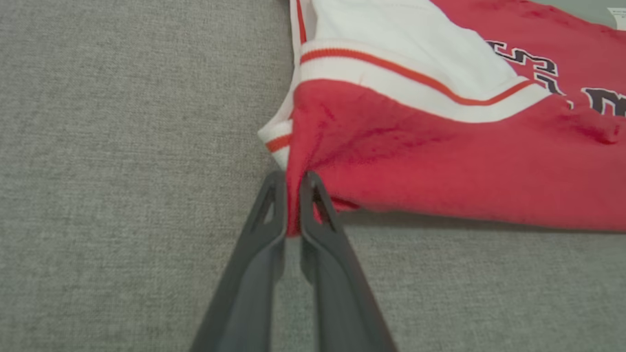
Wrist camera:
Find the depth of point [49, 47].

approx. 14.1cm

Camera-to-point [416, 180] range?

approx. 14.0cm

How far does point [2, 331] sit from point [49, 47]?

approx. 12.3cm

